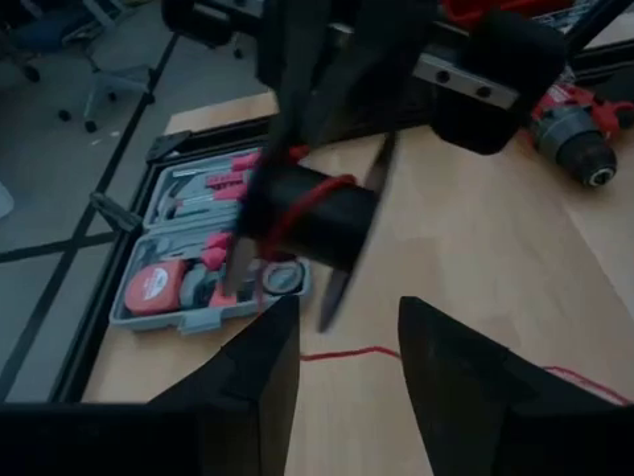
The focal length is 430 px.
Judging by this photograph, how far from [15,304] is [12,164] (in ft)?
4.231

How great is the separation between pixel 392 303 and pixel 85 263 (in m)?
1.757

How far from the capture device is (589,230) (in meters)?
0.394

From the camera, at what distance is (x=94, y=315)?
1.427 feet

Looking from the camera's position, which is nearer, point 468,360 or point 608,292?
point 468,360

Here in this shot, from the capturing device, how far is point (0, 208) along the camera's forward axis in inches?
86.19

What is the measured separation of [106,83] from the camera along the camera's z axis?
2.847 metres

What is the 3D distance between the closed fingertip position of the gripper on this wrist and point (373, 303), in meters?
0.288

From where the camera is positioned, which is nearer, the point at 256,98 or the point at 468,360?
the point at 468,360

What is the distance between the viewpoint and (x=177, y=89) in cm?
278.8

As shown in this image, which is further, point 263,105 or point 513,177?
point 263,105

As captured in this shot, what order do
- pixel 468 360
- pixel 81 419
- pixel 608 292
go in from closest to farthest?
pixel 81 419 < pixel 468 360 < pixel 608 292

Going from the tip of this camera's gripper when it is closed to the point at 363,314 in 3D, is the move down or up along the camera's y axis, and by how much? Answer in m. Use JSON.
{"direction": "down", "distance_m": 0.049}

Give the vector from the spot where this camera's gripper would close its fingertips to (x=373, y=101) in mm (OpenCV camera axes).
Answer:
(16, -81, 81)

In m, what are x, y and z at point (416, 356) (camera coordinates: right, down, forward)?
(0.021, 0.025, 0.091)

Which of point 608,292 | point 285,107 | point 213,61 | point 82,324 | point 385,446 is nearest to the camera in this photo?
point 285,107

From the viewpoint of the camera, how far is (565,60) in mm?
180

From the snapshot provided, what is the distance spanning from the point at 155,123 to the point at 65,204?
711mm

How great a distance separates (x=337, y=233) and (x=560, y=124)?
40.5cm

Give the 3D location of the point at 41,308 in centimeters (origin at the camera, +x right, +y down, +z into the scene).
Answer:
(-108.8, 27.9, 166.2)

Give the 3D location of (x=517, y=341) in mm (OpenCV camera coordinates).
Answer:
(158, 82, 337)

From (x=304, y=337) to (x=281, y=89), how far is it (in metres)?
0.266

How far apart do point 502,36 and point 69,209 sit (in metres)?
2.323

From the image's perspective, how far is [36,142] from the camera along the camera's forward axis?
272.8cm

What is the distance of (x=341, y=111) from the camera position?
0.525 feet

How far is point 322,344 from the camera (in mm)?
375

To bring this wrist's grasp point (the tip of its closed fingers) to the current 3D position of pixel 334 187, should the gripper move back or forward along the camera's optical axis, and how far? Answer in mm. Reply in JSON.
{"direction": "forward", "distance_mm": 20}
